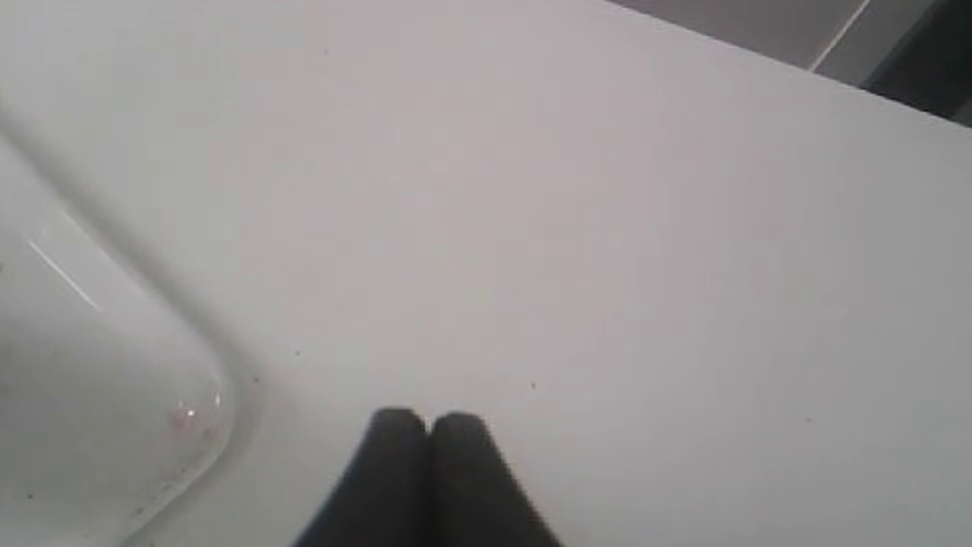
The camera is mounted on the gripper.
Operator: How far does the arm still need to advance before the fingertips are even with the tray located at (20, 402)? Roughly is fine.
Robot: Still 0.19 meters.
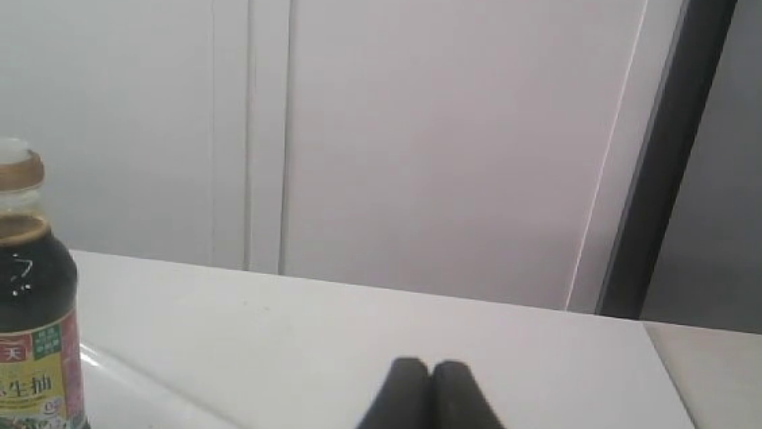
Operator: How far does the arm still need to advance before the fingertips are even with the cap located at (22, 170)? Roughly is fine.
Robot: Still 0.27 meters.
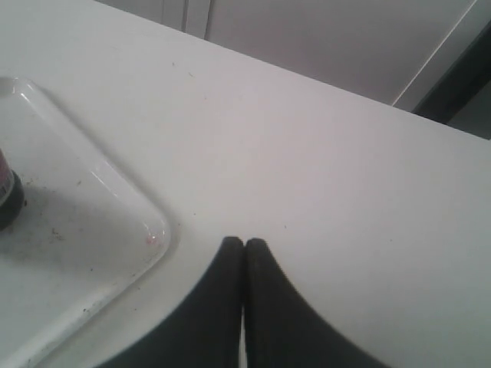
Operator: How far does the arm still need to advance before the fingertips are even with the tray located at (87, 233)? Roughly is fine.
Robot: Still 0.19 meters.
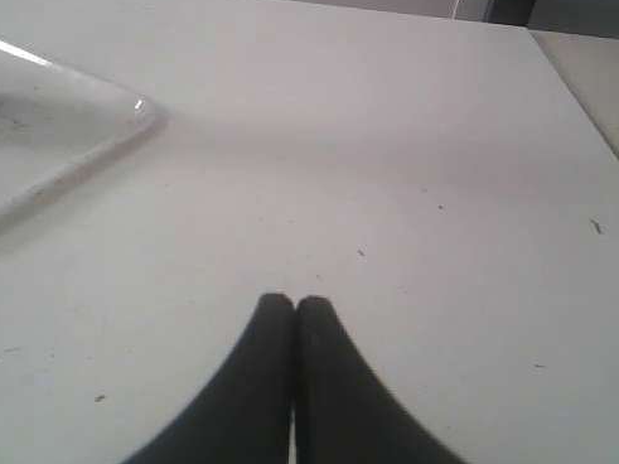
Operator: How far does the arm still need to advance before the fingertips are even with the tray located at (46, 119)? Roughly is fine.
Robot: Still 0.33 meters.
